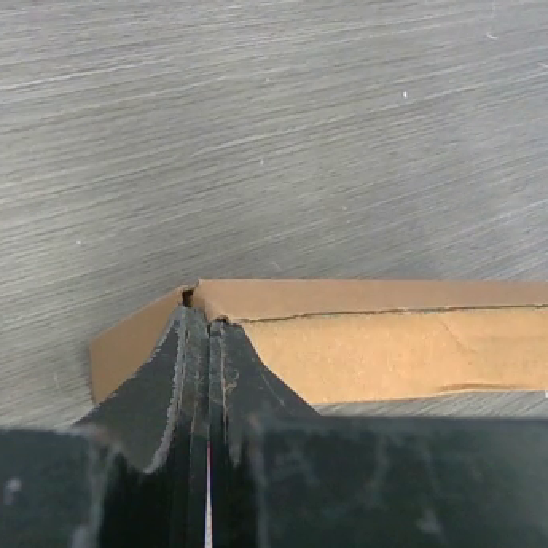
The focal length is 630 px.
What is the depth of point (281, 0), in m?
0.36
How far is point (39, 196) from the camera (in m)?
0.28
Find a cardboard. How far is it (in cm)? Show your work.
Pixel: (341, 338)
Edge pixels: (410, 281), (410, 397)
Apparent span = 397 − 281 = 116 px
True span ≈ 3.3 cm
Depth = focal length × true span / apparent span = 630 × 3.3 / 116 = 17.9 cm
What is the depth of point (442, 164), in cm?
37.6
